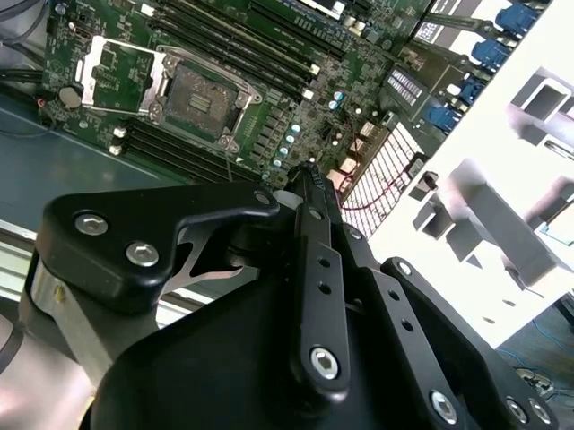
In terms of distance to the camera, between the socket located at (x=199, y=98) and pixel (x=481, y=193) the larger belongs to pixel (x=481, y=193).
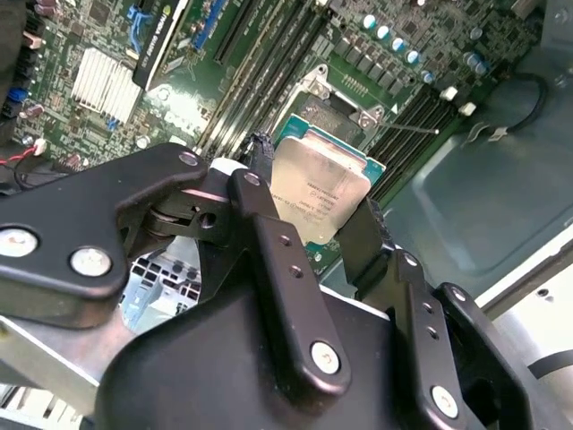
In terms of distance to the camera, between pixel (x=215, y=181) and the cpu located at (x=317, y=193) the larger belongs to the cpu located at (x=317, y=193).
